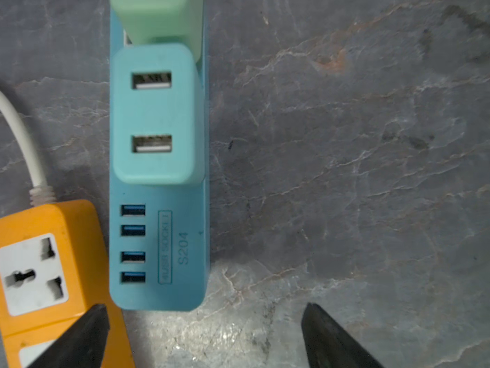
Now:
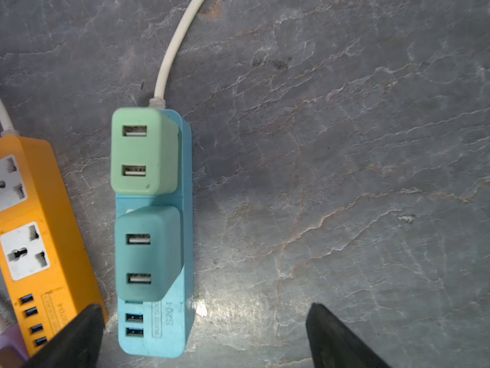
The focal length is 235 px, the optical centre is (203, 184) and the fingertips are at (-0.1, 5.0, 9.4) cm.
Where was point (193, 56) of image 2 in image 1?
[303, 116]
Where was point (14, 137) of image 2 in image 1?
[54, 207]
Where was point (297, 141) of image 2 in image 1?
[434, 245]
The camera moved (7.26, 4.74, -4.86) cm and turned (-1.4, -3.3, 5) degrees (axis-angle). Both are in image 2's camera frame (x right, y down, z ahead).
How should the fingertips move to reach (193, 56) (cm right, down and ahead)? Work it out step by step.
In image 1: (303, 116)
Lens distortion: small
Corrected for the turn = (303, 116) rotated by (1.4, 3.3, -5) degrees = (313, 98)
Disparity in x = 313 - 193 = 120 px
Pixels from centre = 313 - 203 = 110 px
Depth = (focal length * move right - pixels from centre * move ahead) / disparity = (235 * 7.26 - 110 * (-4.86)) / 120 = (1706.1 - (-534.6)) / 120 = 2240.7 / 120 = 18.7 cm
Right of the camera ≈ -0.8 cm
Down from the camera ≈ -9.5 cm
From the fingertips = (right, down, depth) - fingertips = (-0.8, -9.5, 18.7) - (-0.1, 5.0, 9.4) = (-0.7, -14.5, 9.3) cm
Would the fingertips close on that exact spot? no
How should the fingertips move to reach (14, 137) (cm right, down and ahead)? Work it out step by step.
In image 1: (54, 207)
Lens distortion: small
Corrected for the turn = (54, 207) rotated by (1.4, 3.3, -5) degrees = (75, 212)
Disparity in y = 212 - 137 = 75 px
Pixels from centre = 212 - 184 = 28 px
Depth = (focal length * move down - pixels from centre * move ahead) / disparity = (235 * 4.74 - 28 * (-4.86)) / 75 = (1113.9 - (-136.08)) / 75 = 1249.98 / 75 = 16.7 cm
Right of the camera ≈ -13.5 cm
Down from the camera ≈ -3.1 cm
From the fingertips = (right, down, depth) - fingertips = (-13.5, -3.1, 16.7) - (-0.1, 5.0, 9.4) = (-13.4, -8.1, 7.3) cm
Would the fingertips close on that exact spot? no
